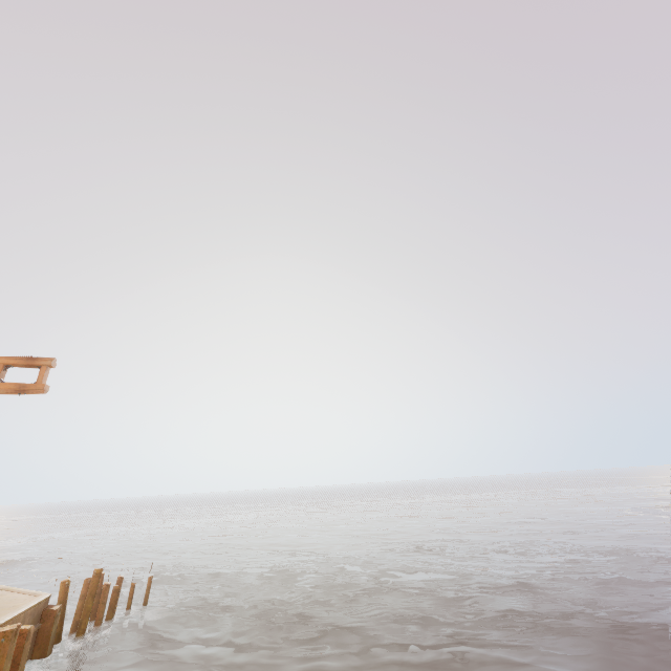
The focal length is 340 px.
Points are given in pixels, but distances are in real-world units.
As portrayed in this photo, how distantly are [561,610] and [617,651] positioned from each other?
364 centimetres

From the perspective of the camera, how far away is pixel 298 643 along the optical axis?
40.7 ft

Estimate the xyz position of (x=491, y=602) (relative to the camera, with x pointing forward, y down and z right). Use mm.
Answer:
(15227, 12110, 7066)

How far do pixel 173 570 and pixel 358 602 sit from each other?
16.7 metres

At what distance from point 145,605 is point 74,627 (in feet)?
8.77

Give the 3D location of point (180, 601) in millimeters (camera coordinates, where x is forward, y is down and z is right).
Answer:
(18031, 14284, -8311)

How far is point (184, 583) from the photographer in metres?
21.5

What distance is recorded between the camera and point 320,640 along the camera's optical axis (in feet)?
41.2

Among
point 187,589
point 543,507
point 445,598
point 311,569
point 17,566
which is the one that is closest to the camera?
point 445,598

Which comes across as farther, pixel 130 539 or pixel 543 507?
pixel 543 507

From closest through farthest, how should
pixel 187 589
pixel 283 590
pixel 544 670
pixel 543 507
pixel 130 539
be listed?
pixel 544 670
pixel 283 590
pixel 187 589
pixel 130 539
pixel 543 507

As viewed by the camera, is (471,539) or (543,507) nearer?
(471,539)

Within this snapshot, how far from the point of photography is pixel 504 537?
30.4 meters

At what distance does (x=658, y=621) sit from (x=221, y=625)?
17.1 meters

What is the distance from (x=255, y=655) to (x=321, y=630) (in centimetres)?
286

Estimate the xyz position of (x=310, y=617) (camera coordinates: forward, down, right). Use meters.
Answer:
(14.80, 12.42, -1.09)

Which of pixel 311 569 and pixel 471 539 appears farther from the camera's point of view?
pixel 471 539

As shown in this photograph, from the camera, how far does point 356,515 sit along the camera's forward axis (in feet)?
193

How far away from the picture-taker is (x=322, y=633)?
13.1 m

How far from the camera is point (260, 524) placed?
5325 cm

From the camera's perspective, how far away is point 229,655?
1179 cm

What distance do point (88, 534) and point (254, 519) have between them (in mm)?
26477

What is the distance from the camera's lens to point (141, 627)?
45.3ft
